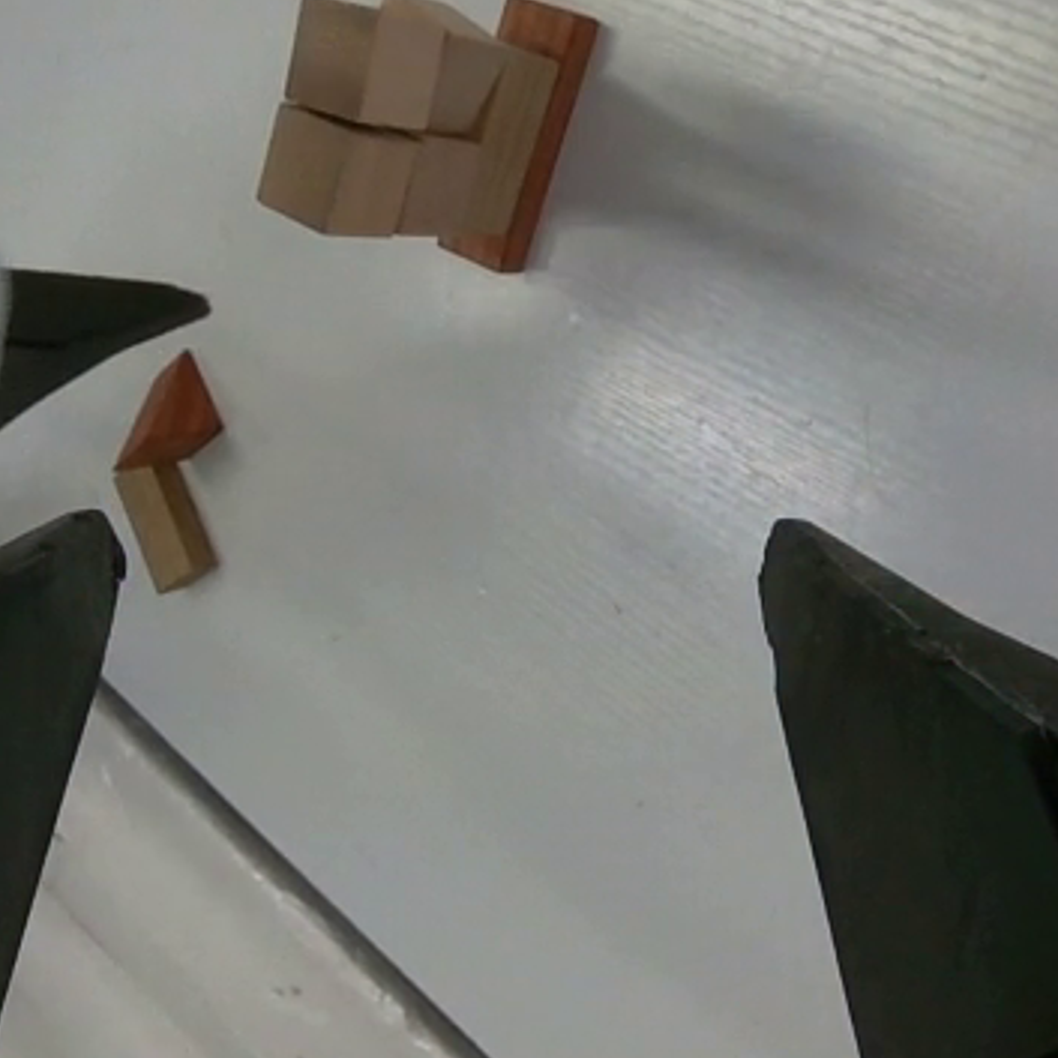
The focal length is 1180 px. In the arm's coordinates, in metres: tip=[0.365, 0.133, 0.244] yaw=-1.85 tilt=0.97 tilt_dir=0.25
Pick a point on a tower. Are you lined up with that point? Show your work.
Tower: pixel (427, 130)
Where the gripper would land if it went straight down: (951, 407)
Error right in the picture ≈ -0.133 m
Error up in the picture ≈ 0.079 m
Picture right, in the arm's axes = (cos(yaw), sin(yaw)) = (cos(-1.85), sin(-1.85)) = (-0.276, -0.961)
Picture up, in the arm's axes = (-sin(yaw), cos(yaw)) = (0.961, -0.276)
Move = error right × picture right + error up × picture up = -0.133 × (-0.276, -0.961) + 0.079 × (0.961, -0.276) = (0.113, 0.106) m
Goal = tip + move = (0.365, 0.133) + (0.113, 0.106) = (0.478, 0.239) m
Distance to move = √(0.113² + 0.106²) = 0.155 m
Lined up (within 0.02 m)? 0.155 ≥ 0.02, so no
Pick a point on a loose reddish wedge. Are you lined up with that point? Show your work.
Loose reddish wedge: pixel (175, 418)
Where the gripper would land if it went straight down: (951, 407)
Error right in the picture ≈ -0.312 m
Error up in the picture ≈ -0.021 m
Picture right, in the arm's axes = (cos(yaw), sin(yaw)) = (cos(-1.85), sin(-1.85)) = (-0.276, -0.961)
Picture up, in the arm's axes = (-sin(yaw), cos(yaw)) = (0.961, -0.276)
Move = error right × picture right + error up × picture up = -0.312 × (-0.276, -0.961) + (-0.021) × (0.961, -0.276) = (0.066, 0.306) m
Goal = tip + move = (0.365, 0.133) + (0.066, 0.306) = (0.431, 0.439) m
Distance to move = √(0.066² + 0.306²) = 0.313 m
Lined up (within 0.02 m)? 0.313 ≥ 0.02, so no
